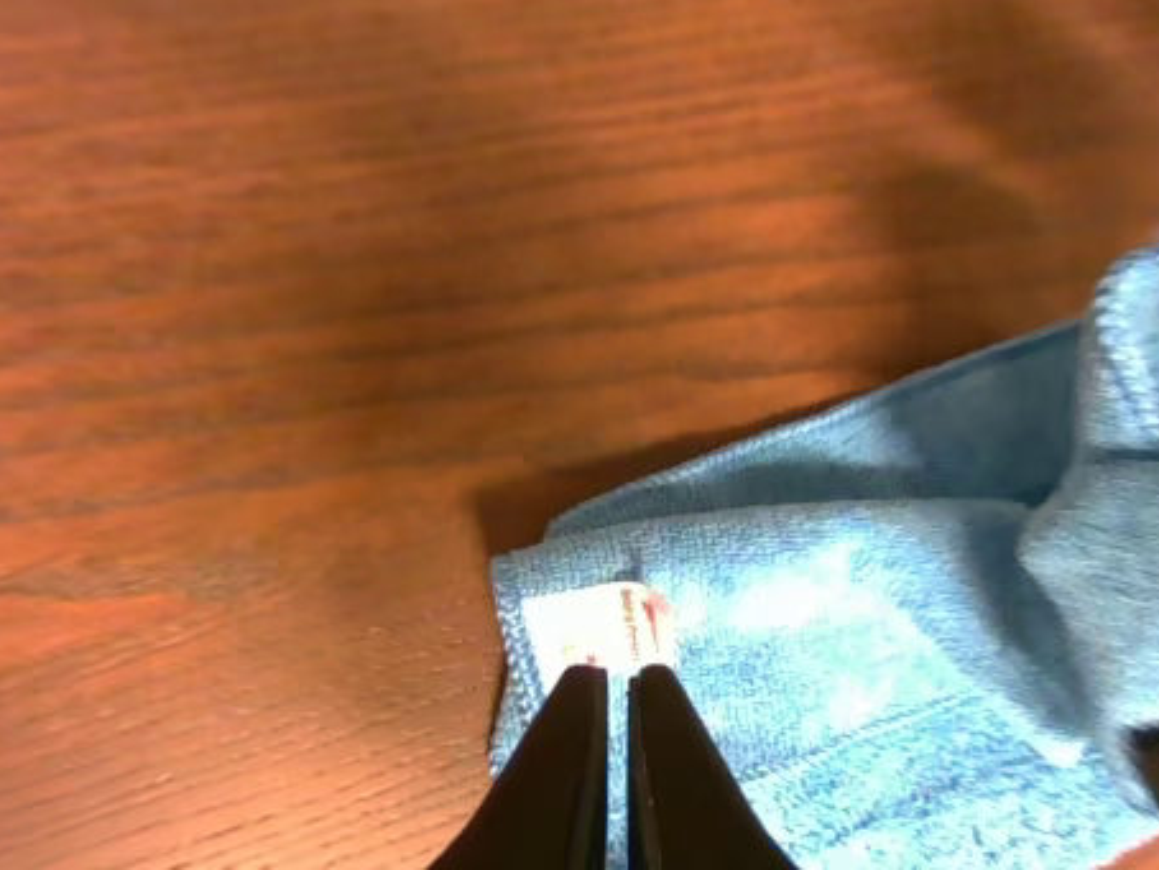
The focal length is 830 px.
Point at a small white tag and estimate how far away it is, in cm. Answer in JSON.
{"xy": [601, 626], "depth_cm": 17.9}
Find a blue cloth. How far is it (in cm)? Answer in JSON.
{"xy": [976, 580], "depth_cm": 19.5}
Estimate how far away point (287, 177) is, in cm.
19.6
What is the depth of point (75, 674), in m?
0.169
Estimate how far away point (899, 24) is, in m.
0.244
